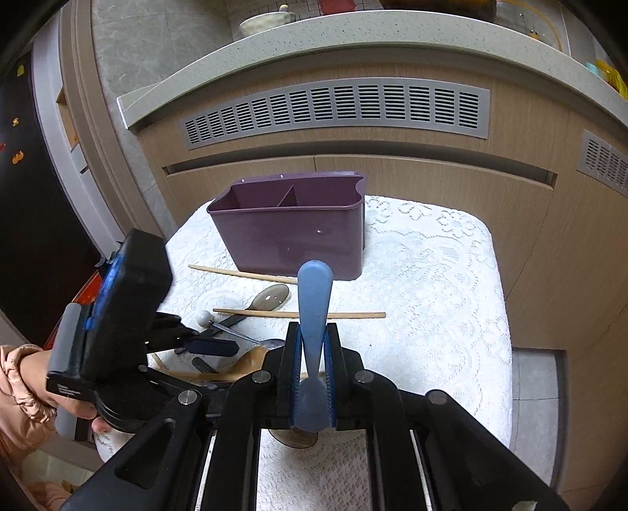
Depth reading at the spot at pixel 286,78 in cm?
30.0 centimetres
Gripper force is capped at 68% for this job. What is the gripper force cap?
The gripper force is capped at 68%.
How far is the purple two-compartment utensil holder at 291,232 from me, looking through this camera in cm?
26.1 centimetres
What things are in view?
A purple divided holder, a blue utensil, spoons, chopsticks, a lace cloth, a counter and cabinets with vents are in view.
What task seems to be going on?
Sorting utensils into a holder
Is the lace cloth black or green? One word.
White
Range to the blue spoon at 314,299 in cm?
9.9 centimetres
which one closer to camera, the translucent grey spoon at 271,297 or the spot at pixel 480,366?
the spot at pixel 480,366
